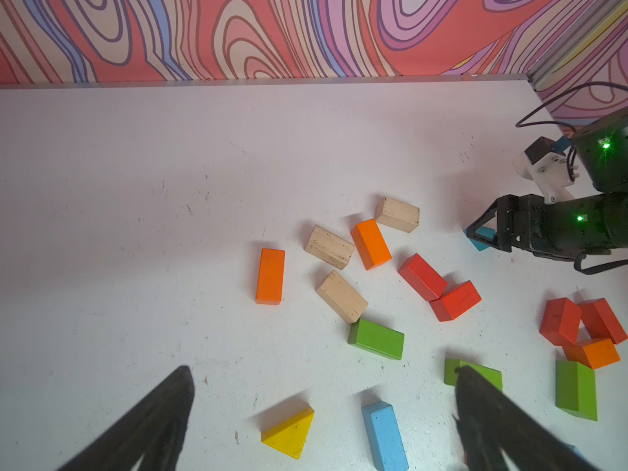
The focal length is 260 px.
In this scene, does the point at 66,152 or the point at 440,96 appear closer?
the point at 66,152

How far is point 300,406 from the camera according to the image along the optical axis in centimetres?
30.2

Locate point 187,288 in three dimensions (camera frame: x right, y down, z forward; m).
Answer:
(-0.152, 0.060, 0.322)

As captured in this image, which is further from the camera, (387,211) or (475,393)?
(387,211)

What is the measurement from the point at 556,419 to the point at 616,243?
9.64 inches

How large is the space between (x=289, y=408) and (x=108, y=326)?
0.216m

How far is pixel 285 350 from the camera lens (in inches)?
12.54

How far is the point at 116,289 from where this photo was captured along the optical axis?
0.308 m

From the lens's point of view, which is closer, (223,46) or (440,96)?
(223,46)

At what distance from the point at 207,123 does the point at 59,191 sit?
202 mm

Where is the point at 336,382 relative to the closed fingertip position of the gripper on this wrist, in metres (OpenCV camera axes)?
(0.025, 0.115, 0.221)

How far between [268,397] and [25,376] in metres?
0.238

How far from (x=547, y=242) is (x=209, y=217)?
1.394 feet

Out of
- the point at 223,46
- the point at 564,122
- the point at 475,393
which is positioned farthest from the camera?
the point at 564,122

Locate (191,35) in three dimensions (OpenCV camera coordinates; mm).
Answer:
(-184, -281, 395)

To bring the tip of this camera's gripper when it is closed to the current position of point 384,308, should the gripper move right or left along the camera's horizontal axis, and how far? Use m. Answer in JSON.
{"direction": "right", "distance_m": 0.094}

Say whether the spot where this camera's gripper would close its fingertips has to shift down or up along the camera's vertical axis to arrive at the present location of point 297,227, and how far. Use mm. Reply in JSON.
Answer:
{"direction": "up", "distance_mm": 60}

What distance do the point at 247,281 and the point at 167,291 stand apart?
9.1 cm

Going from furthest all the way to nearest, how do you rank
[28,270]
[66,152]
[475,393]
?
[66,152]
[28,270]
[475,393]

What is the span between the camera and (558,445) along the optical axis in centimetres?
6.0

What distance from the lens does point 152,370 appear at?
0.288 metres

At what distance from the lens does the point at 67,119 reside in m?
0.369

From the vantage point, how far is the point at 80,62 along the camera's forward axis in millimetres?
384

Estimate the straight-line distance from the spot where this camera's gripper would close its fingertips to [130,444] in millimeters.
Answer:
56

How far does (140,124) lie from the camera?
38.8cm

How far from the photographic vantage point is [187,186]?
0.368 meters

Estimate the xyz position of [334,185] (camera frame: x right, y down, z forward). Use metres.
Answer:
(0.034, -0.074, 0.415)
